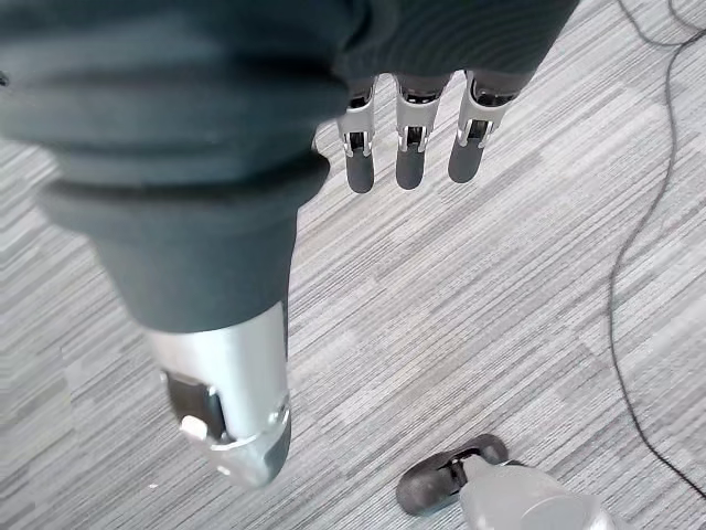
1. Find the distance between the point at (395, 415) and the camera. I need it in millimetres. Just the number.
547
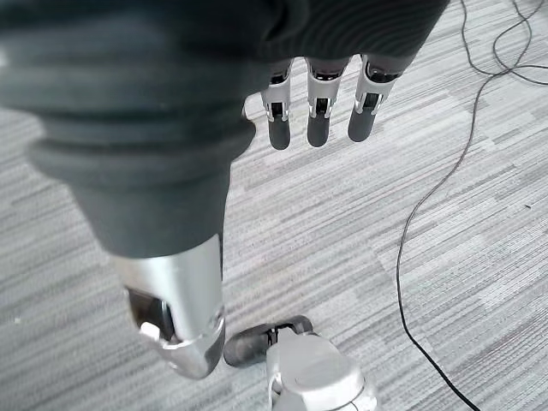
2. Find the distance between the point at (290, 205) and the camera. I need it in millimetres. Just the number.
619
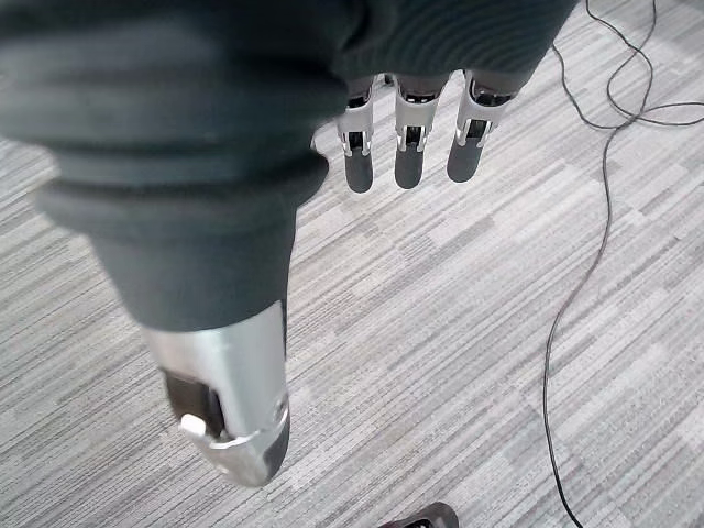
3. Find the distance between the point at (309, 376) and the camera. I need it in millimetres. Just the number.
600
